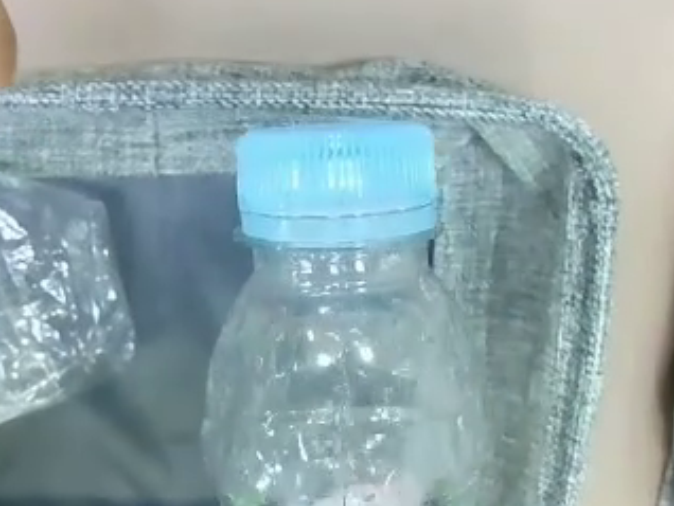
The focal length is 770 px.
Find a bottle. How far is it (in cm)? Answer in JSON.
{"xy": [342, 454], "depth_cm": 10.5}
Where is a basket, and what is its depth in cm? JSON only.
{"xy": [533, 240], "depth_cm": 24.8}
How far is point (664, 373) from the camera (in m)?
0.304
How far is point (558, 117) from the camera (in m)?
0.194
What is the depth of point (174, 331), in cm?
28.6
